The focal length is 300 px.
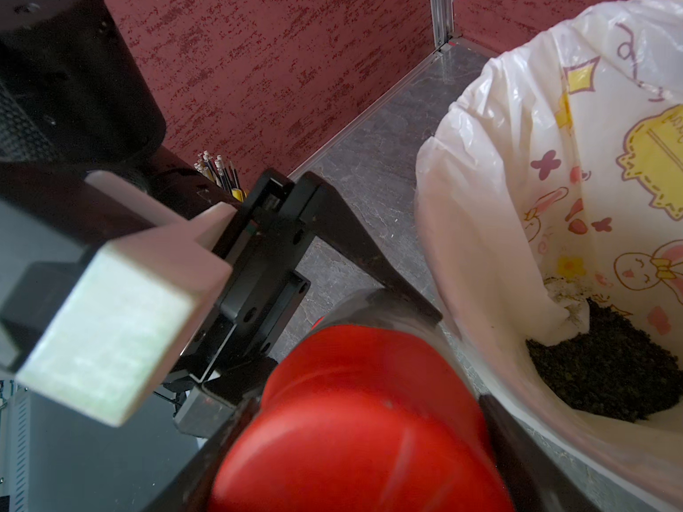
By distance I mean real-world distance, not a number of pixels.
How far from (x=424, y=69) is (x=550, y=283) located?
1.859 ft

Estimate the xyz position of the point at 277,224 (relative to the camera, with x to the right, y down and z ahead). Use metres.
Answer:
(-0.028, -0.013, 0.138)

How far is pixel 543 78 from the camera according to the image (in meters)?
0.193

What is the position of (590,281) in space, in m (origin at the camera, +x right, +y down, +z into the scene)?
(0.273, 0.026, 0.306)

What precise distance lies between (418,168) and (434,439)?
15.9 cm

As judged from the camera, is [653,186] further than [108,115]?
Yes

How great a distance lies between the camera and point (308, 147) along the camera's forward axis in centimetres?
71.2

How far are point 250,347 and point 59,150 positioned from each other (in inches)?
4.38

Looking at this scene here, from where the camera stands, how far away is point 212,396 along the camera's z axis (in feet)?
0.432

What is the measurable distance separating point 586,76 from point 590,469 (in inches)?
14.64

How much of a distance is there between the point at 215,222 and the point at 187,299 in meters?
0.054

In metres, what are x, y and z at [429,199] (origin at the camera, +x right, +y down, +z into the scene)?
(0.055, -0.032, 0.179)

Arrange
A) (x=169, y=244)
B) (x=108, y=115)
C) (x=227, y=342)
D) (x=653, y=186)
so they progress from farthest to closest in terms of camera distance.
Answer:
(x=653, y=186) → (x=227, y=342) → (x=108, y=115) → (x=169, y=244)

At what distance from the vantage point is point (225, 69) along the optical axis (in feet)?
1.725

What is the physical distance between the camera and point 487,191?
0.614ft

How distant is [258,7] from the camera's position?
0.492m

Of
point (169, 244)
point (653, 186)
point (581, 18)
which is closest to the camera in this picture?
point (169, 244)

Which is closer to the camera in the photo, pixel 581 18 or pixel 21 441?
pixel 581 18

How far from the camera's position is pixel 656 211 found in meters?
0.222

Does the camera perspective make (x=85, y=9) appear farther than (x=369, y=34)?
No

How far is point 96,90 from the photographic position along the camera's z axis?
0.379ft

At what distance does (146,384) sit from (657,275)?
387 mm

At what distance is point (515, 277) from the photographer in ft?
0.728
